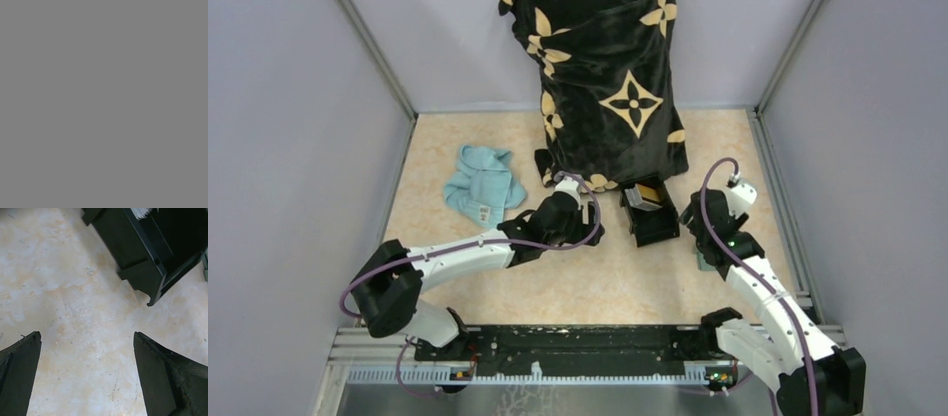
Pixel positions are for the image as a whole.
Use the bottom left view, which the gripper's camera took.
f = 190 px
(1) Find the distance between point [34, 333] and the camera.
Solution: 13.2 cm.
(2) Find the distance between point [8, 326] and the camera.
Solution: 21.3 cm.
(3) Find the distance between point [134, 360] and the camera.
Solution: 28.8 cm.
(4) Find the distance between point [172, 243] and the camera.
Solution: 30.8 cm.
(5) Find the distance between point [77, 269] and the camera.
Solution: 25.1 cm.
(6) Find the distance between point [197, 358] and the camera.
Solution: 34.5 cm.
